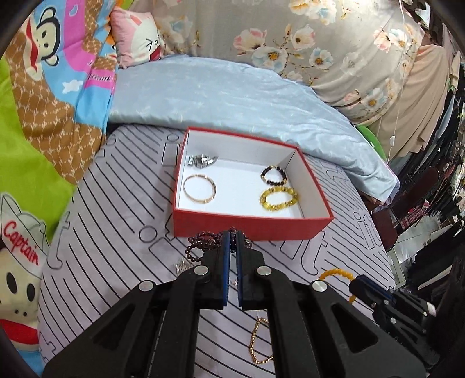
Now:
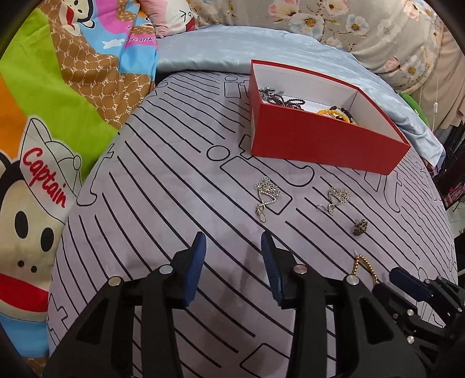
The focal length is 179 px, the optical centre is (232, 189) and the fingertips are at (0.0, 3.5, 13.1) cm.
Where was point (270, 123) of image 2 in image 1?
[182, 221]
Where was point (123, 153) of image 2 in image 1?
[77, 225]
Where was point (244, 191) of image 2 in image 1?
[167, 270]
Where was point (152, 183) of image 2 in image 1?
[100, 258]
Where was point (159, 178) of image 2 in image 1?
[105, 255]
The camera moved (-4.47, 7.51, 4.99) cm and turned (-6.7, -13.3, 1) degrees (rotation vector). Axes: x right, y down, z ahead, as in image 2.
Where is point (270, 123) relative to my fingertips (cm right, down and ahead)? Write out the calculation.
Match in image 1: (182, 221)
Lens distortion: too large to triangulate
Depth ≈ 15.9 cm
Right of the camera ≈ 3.6 cm
Down from the camera ≈ -6.2 cm
From the fingertips = (right, down, depth) − fingertips = (3.6, -6.2, 15.9) − (0.0, 3.5, 13.1) = (3.6, -9.7, 2.8) cm
Between the fingers? no
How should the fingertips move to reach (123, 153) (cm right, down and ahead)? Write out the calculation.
Match in image 1: (77, 225)
Lens distortion: too large to triangulate
Depth ≈ 18.4 cm
Right of the camera ≈ -13.1 cm
Down from the camera ≈ -4.3 cm
From the fingertips = (right, down, depth) − fingertips = (-13.1, -4.3, 18.4) − (0.0, 3.5, 13.1) = (-13.1, -7.8, 5.3) cm
Between the fingers? no
